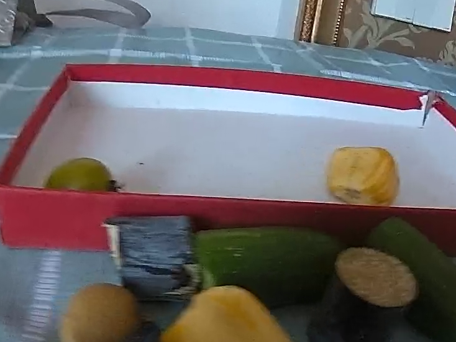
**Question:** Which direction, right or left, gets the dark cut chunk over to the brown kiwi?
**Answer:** left

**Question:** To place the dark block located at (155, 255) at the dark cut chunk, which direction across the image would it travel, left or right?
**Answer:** right

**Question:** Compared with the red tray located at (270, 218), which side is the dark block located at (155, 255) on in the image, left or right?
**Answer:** left

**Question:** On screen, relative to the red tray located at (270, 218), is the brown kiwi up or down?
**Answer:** down

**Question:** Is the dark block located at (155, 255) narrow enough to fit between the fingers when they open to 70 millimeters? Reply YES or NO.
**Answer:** YES

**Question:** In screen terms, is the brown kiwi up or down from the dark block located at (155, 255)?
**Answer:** down

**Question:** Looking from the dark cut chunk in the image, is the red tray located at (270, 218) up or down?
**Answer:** up

